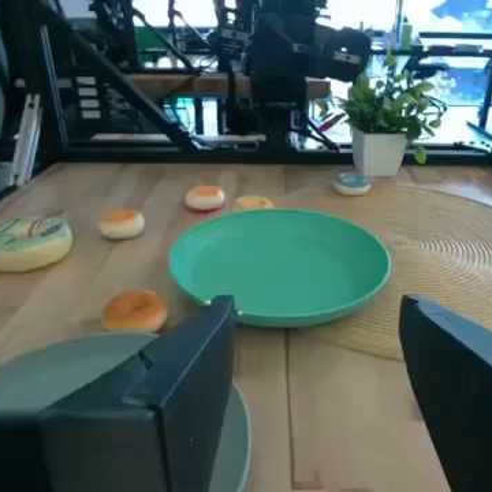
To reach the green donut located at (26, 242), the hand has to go left.
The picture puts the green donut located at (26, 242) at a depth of 0.419 m.
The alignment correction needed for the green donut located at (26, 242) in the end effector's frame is 0.255 m left and 0.088 m down.
